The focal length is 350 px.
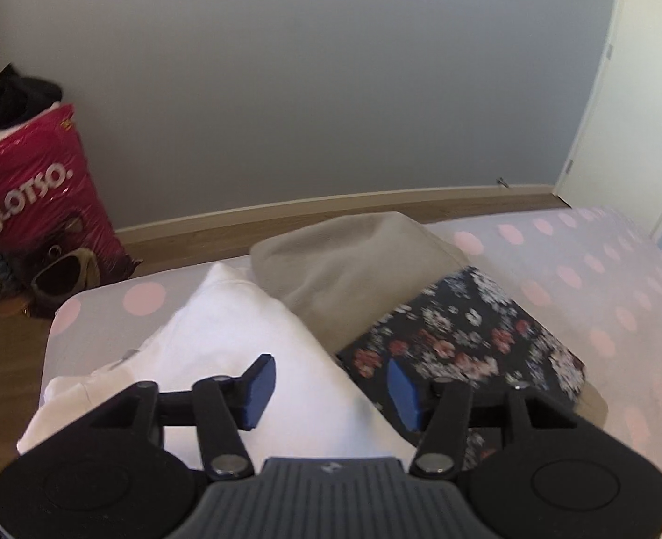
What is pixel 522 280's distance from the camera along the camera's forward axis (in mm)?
629

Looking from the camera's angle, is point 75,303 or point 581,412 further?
point 75,303

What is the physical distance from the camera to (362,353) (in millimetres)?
335

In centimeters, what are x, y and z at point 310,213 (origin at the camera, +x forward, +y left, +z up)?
(156.8, 9.3, 25.2)

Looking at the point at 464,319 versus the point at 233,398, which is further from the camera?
the point at 464,319

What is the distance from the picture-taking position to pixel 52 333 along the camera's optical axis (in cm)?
41.8

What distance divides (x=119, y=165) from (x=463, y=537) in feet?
4.490

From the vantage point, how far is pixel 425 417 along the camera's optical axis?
0.083m

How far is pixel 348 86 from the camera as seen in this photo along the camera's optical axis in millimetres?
1209

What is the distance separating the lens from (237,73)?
1.028 m

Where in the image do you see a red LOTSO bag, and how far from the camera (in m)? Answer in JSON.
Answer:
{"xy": [40, 189], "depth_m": 0.719}

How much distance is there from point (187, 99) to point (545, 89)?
1.787m

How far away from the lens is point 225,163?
125.9cm

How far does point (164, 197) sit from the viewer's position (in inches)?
49.21

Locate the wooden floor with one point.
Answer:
(8,353)

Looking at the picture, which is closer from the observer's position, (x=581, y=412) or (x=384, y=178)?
(x=581, y=412)

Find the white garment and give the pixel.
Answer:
[246, 338]

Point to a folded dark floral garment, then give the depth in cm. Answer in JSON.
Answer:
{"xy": [461, 338], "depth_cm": 36.1}

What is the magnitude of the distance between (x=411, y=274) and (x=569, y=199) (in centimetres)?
229.0

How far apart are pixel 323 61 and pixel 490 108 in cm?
90.5

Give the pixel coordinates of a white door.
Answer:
(652,105)

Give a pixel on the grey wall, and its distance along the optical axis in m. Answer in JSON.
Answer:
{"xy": [293, 105], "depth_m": 1.190}

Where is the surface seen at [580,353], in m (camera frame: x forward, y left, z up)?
(0.502, -0.450, -0.150)
